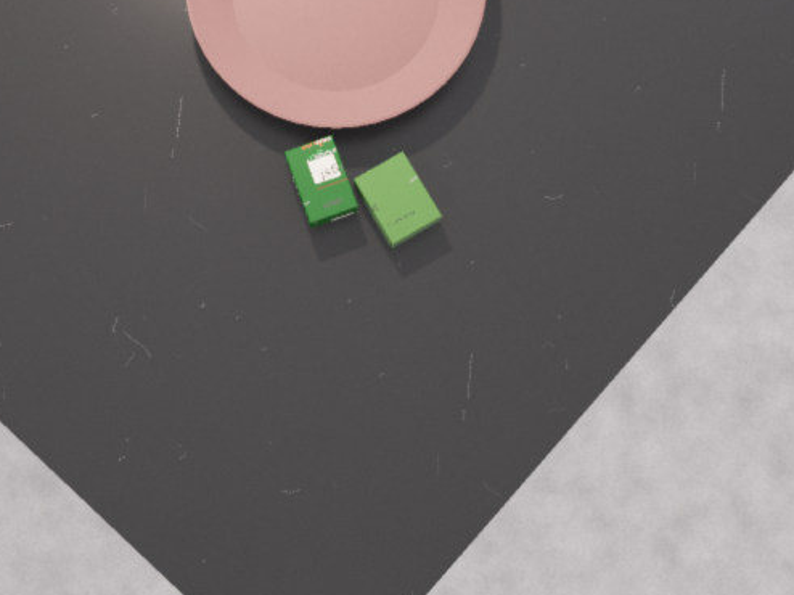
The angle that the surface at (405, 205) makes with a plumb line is 90 degrees.
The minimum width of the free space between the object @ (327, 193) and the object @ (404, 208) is 0.5 cm.
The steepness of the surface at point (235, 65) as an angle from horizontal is 30 degrees.
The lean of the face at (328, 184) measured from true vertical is 90 degrees.
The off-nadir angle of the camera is 7 degrees.
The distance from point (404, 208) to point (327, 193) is 6.8 cm.
